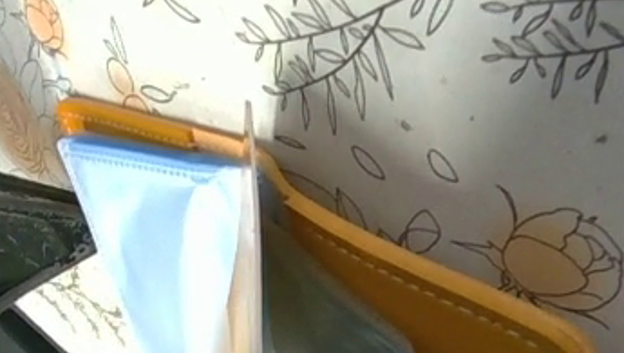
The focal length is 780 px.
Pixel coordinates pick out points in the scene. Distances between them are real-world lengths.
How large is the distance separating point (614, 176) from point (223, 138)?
0.266 feet

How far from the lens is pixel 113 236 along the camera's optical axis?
0.188 meters

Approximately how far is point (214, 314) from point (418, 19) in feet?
0.306

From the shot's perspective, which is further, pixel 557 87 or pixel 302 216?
pixel 302 216

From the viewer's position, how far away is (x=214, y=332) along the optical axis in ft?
0.598

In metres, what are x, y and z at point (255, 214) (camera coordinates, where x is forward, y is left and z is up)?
(0.142, 0.010, -0.007)

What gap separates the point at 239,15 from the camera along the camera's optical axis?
0.140 metres

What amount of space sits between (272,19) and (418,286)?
0.166ft

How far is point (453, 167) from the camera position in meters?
0.119

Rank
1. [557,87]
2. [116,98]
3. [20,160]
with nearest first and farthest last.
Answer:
[557,87] → [116,98] → [20,160]

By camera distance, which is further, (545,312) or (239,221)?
(239,221)

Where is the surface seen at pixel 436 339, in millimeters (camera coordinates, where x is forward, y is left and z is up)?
(131, -21, -27)

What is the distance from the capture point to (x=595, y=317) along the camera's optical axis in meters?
0.111

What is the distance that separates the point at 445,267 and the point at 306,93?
0.122 ft

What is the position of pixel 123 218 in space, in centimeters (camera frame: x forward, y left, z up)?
(18.2, 4.4, -1.0)

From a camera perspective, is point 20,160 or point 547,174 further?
point 20,160

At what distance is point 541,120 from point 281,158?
5.7 cm

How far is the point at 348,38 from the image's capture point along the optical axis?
124 millimetres

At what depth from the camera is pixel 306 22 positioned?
0.421 feet

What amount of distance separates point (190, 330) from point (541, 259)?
0.332 feet

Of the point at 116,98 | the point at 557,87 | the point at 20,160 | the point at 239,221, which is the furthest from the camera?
the point at 20,160

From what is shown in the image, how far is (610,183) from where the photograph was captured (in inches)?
3.98

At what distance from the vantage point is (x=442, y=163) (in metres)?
0.120
